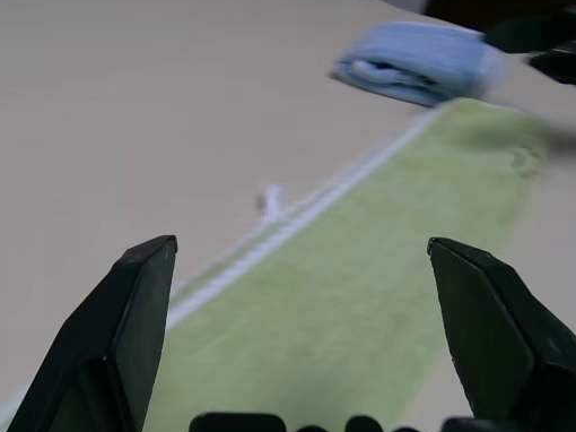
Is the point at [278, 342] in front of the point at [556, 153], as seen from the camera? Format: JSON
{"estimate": true}

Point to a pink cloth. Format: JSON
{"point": null}

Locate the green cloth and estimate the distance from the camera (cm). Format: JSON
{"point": [350, 303], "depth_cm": 25.6}

